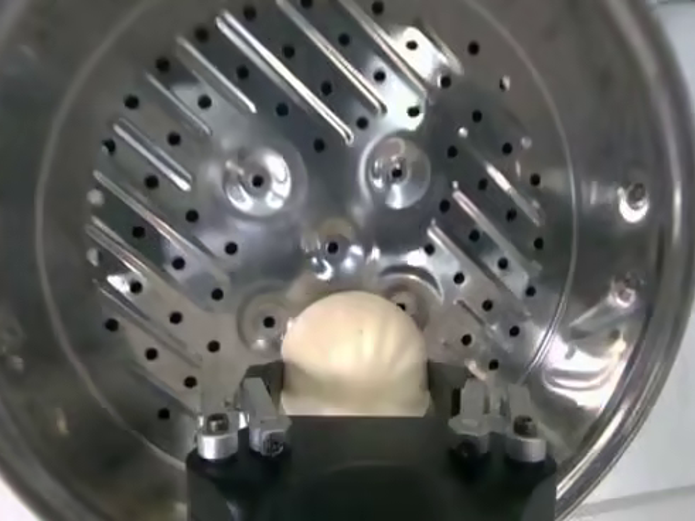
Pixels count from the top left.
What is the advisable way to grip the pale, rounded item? It should be gripped gently from both sides, in case it is soft and easily deformed.
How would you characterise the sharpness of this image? Somewhat soft and slightly blurry.
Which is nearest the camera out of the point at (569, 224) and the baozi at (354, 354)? The baozi at (354, 354).
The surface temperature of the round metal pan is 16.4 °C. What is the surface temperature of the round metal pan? The surface temperature of the round metal pan is 16.4 °C.
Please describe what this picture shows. A black gripper is positioned at a pale, rounded, bun-like item resting in a round, shiny metal pan with a perforated, ridged base.
